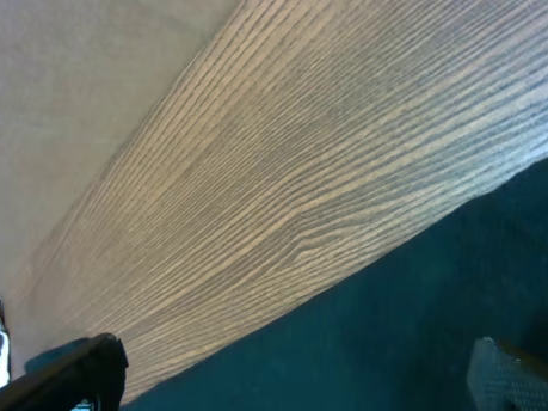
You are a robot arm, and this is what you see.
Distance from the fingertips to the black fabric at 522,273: 8.9 cm.
